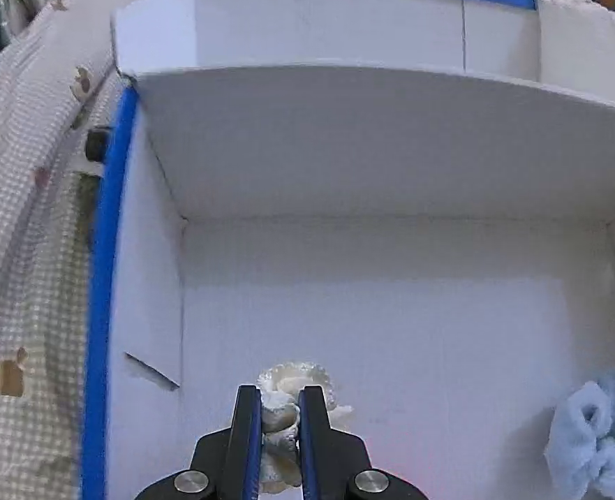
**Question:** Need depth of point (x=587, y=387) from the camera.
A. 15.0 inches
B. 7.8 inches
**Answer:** B. 7.8 inches

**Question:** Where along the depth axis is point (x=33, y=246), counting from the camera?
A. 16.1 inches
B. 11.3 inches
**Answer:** B. 11.3 inches

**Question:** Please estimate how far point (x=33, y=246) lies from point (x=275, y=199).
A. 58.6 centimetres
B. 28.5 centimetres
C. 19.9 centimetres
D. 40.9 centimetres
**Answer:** C. 19.9 centimetres

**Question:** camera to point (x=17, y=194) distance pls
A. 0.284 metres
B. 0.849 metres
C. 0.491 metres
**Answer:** A. 0.284 metres

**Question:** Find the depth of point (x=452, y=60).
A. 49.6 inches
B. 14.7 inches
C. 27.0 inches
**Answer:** B. 14.7 inches

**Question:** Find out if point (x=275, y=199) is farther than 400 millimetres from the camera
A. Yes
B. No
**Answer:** B. No

